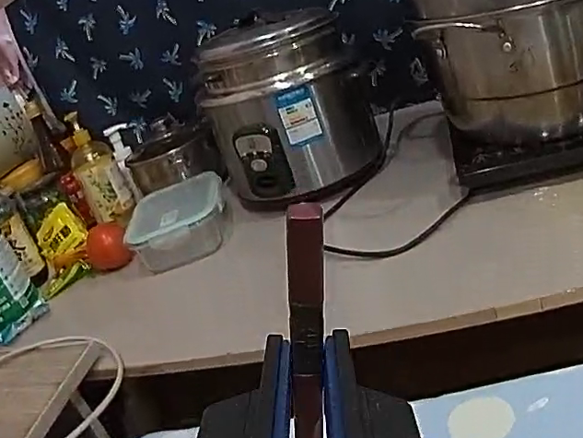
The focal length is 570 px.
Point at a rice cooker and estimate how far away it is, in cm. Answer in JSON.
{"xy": [283, 89], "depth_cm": 76.3}
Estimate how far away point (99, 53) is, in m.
1.107
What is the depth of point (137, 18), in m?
1.051
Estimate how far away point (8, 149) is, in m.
1.052
